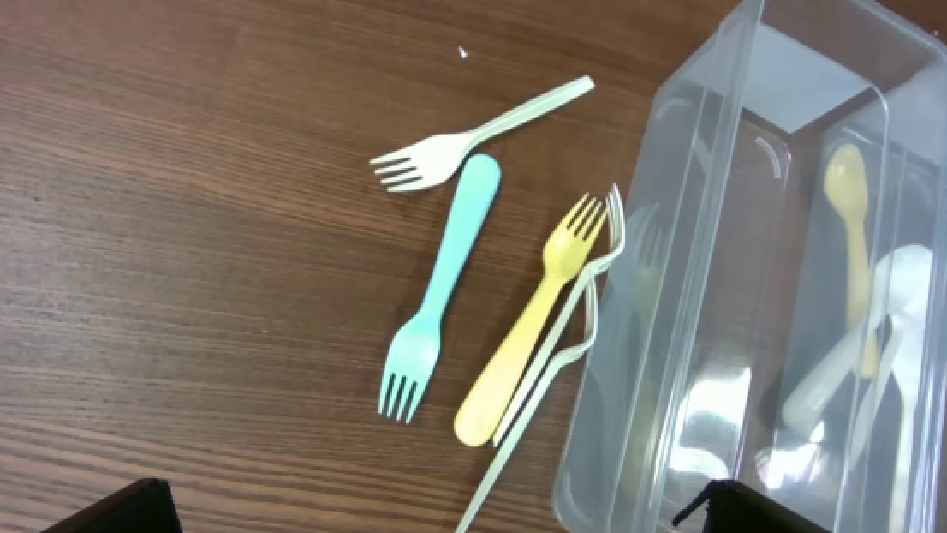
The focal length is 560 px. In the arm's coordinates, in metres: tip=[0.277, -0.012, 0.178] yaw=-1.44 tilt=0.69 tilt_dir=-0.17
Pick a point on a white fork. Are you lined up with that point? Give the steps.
White fork: pixel (425, 161)
Where the gripper would land if lowered vertically: (346, 449)
Offset right in the picture ≈ 0.036 m
Offset up in the picture ≈ 0.158 m
Picture right, in the arm's axes = (cos(yaw), sin(yaw)) = (cos(-1.44), sin(-1.44)) = (0.130, -0.991)
Picture up, in the arm's axes = (-sin(yaw), cos(yaw)) = (0.991, 0.130)
Move = offset right × picture right + offset up × picture up = 0.036 × (0.130, -0.991) + 0.158 × (0.991, 0.130) = (0.161, -0.015) m
Goal = tip + move = (0.277, -0.012) + (0.161, -0.015) = (0.438, -0.027) m
Length of the move = √(0.161² + (-0.015)²) = 0.162 m
Lined up (within 0.02 m)? 0.162 ≥ 0.02, so no
